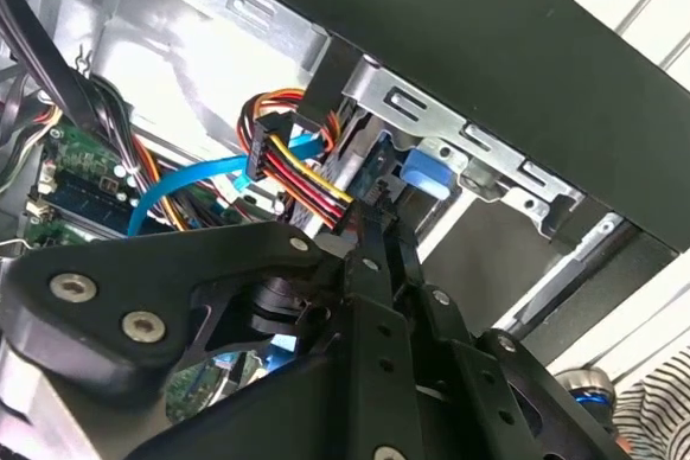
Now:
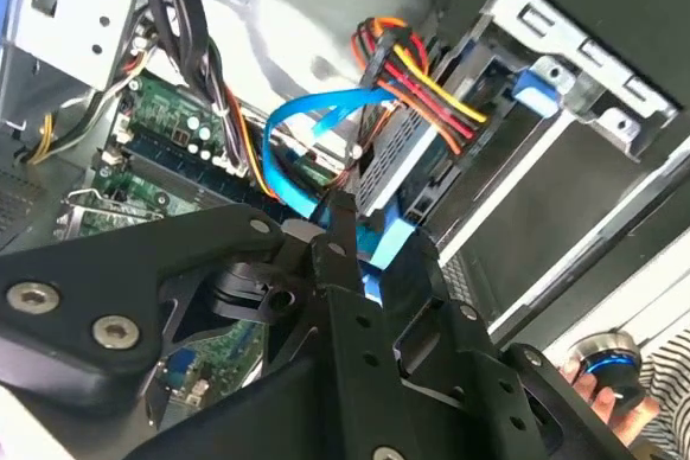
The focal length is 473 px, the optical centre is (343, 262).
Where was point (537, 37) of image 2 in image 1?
[410, 121]
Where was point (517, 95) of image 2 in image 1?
[405, 175]
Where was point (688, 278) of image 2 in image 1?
[661, 314]
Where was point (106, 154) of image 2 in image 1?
[30, 205]
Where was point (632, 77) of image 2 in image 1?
[525, 161]
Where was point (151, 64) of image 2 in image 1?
hidden
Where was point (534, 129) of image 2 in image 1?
[433, 208]
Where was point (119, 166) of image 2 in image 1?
[46, 215]
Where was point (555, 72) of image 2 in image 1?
[445, 151]
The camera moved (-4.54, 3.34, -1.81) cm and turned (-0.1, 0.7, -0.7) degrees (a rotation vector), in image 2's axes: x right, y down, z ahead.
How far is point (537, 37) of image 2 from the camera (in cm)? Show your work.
Match in image 1: (410, 121)
Lens distortion: small
Without the rotation = (410, 121) rotated by (0.1, -0.7, 0.7) degrees = (406, 121)
Parallax in x = 406 - 537 = -131 px
Pixels from centre = 406 - 343 = 63 px
Depth = (focal length · move right - pixels from centre · move ahead) / parallax = (473 · (-4.54) - 63 · (-1.81)) / (-131) = (-2147.42 - (-114.03)) / (-131) = -2033.39 / (-131) = 15.5 cm
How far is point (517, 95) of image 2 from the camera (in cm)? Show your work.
Match in image 1: (405, 175)
Lens distortion: small
Without the rotation = (405, 175) rotated by (0.1, -0.7, 0.7) degrees = (400, 175)
Parallax in x = 400 - 517 = -117 px
Pixels from centre = 400 - 343 = 57 px
Depth = (focal length · move right - pixels from centre · move ahead) / parallax = (473 · (-4.54) - 57 · (-1.81)) / (-117) = (-2147.42 - (-103.17)) / (-117) = -2044.25 / (-117) = 17.5 cm
